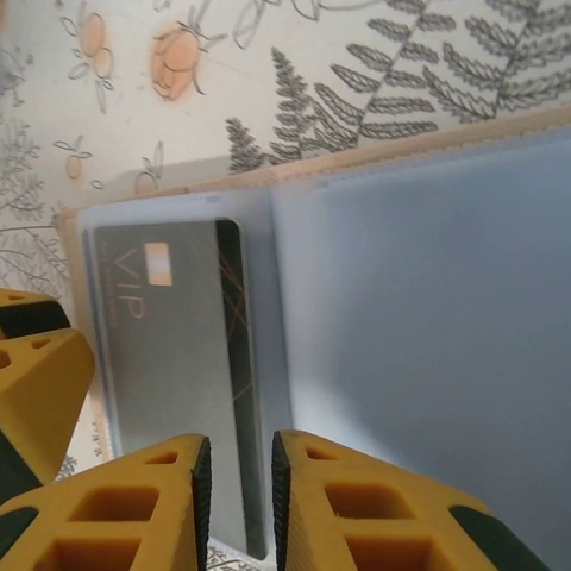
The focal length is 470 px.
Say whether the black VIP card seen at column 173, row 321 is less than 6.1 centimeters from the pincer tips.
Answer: yes
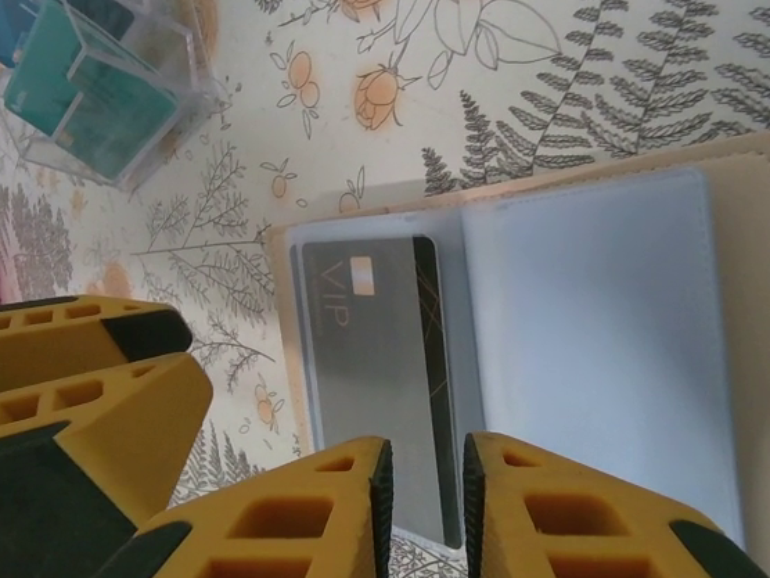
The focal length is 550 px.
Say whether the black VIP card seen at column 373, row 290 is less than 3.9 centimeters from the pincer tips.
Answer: no
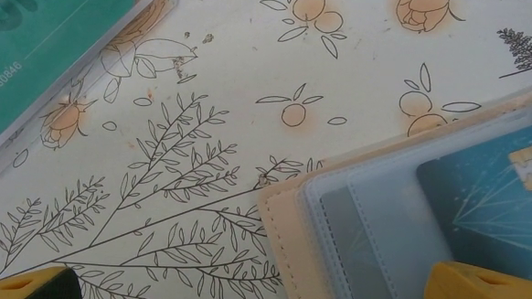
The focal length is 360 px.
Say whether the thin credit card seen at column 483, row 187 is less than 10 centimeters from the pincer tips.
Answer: yes
